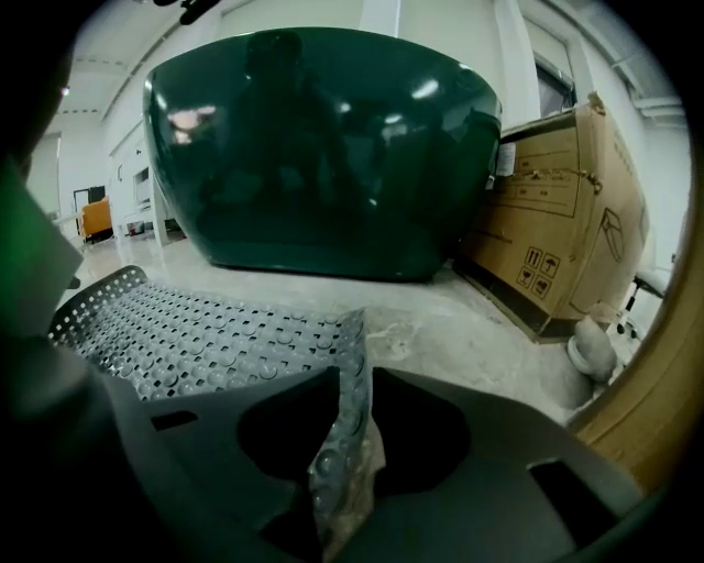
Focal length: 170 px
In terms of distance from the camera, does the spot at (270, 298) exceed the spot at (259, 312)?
Yes
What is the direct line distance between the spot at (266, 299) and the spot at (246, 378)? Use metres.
0.181 m
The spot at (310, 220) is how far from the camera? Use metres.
0.309 m
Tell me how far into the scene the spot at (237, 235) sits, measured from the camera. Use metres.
0.327 m
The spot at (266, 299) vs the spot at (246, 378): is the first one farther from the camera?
Yes
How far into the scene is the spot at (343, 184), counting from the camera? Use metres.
0.269 m
